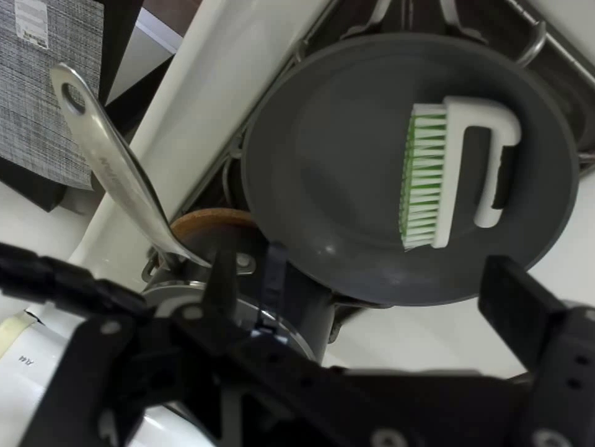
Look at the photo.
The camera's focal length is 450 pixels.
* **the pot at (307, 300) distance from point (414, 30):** 21 cm
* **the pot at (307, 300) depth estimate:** 37 cm
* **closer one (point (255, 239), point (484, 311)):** Point (484, 311)
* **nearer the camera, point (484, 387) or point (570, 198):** Point (484, 387)
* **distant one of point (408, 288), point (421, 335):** Point (421, 335)
